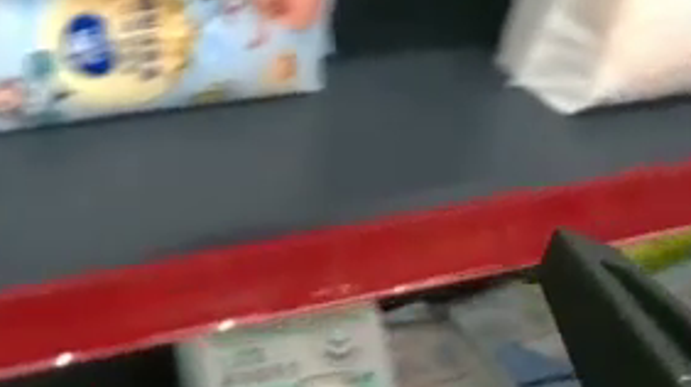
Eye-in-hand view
Q: Say whether pixel <197, 380> sits closer to the lens than pixel <182, 326> does.
A: No.
Q: Say whether pixel <395, 273> sits closer to the lens than pixel <545, 128> does.
A: Yes.
Q: Say whether pixel <278, 3> sits closer to the lens than pixel <439, 86> does.
A: Yes.
Q: Depth of pixel <400, 123> from the viewer in centimeters?
A: 45.9
Q: Based on this photo, what's the distance between pixel <395, 273> and pixel <278, 3> in centimeters?
A: 15.1
Q: What distance separates pixel <182, 326> from pixel <400, 123> in centimeters?
A: 17.2
Q: How distant is pixel <545, 128> from pixel <197, 380> in centimeters?
A: 37.0
